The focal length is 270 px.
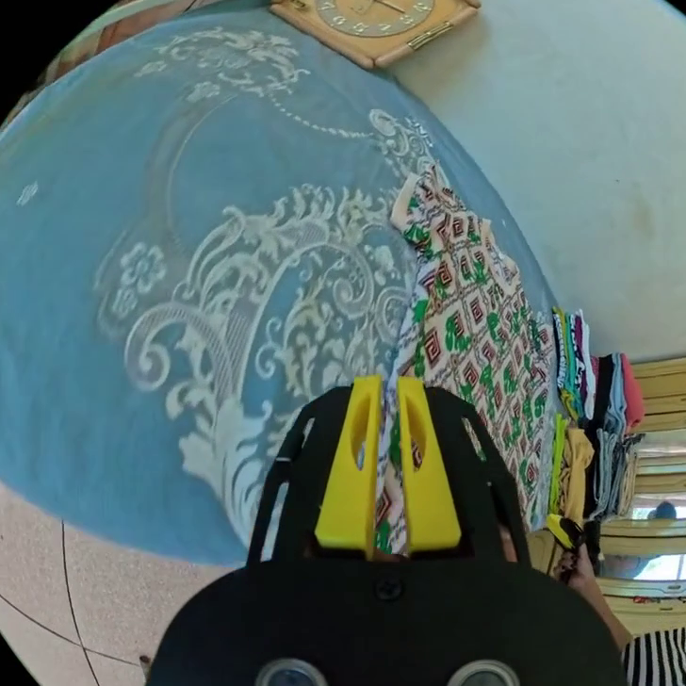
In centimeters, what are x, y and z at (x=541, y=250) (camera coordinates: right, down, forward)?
(73.2, -39.2, 81.1)

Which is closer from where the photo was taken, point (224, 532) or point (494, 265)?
point (224, 532)

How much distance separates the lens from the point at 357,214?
1.060 feet

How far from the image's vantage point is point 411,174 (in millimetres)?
422

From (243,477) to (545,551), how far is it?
1920 millimetres

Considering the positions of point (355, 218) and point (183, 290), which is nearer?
point (183, 290)

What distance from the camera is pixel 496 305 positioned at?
19.49 inches

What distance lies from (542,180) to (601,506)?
1.26 m

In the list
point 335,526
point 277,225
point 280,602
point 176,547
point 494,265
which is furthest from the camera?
point 494,265

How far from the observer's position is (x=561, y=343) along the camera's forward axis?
2.610ft

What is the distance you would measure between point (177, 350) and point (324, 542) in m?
0.18

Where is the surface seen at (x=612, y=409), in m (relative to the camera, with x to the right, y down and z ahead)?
(1.235, 0.253, 0.783)

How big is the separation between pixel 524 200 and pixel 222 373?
0.98m

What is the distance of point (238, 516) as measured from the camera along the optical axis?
171 mm

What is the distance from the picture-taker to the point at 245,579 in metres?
0.04

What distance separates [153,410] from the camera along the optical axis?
0.16m

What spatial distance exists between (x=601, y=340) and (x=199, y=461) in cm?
173.1

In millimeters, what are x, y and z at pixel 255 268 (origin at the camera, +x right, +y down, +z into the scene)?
(-78, -68, 232)

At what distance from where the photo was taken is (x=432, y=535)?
5.2cm

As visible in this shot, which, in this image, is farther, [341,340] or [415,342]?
[415,342]

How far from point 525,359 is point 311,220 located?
586mm

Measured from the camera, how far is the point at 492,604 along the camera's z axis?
0.03m

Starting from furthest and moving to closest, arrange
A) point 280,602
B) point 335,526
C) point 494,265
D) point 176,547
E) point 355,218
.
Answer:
point 494,265 → point 355,218 → point 176,547 → point 335,526 → point 280,602
